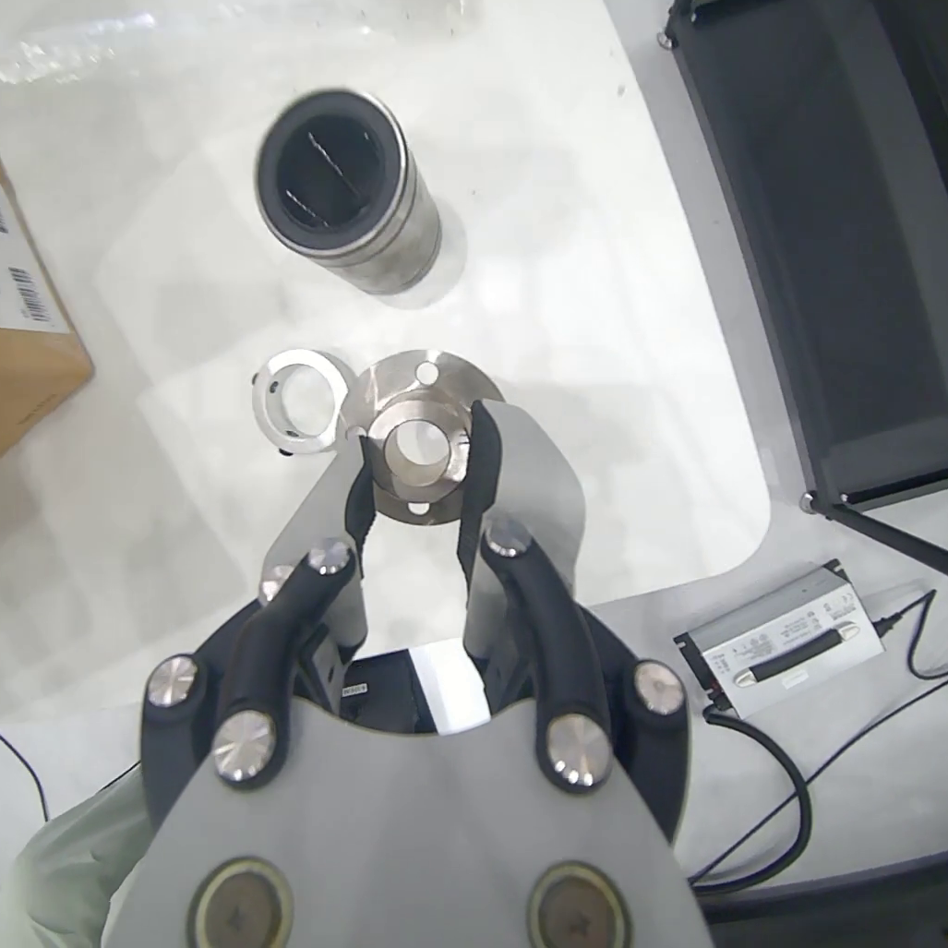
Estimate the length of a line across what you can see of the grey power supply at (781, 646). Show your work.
Physical size ≈ 14.1 cm
Endpoints: (758, 600), (800, 684)
Size in the image = √((800 - 758)² + (684 - 600)²) = 94 px
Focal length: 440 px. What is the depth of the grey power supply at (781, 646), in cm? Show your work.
Depth = focal length · physical size / size in the image = 440 · 14.1 / 94 = 66.0 cm
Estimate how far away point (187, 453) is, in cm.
24.3
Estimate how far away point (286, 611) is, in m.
0.08
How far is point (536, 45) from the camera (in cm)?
17.3
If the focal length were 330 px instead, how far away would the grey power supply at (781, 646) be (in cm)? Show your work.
Depth = focal length · physical size / size in the image = 330 · 14.1 / 94 = 49.5 cm
